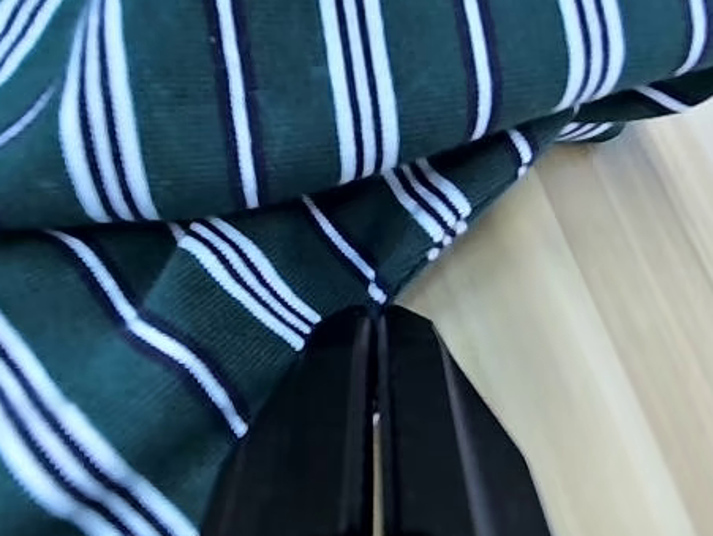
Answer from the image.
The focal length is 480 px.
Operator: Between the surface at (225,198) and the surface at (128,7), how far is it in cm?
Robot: 3.4
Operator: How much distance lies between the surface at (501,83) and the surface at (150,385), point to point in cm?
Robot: 8.3
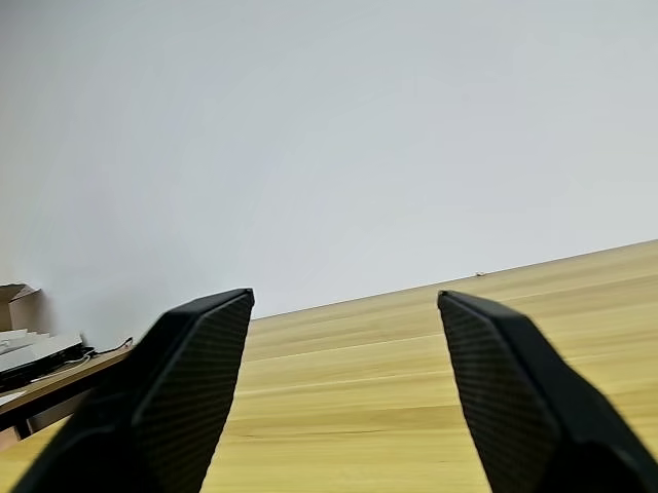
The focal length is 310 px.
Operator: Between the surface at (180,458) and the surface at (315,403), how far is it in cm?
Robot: 31.3
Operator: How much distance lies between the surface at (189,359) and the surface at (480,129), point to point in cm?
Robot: 73.4
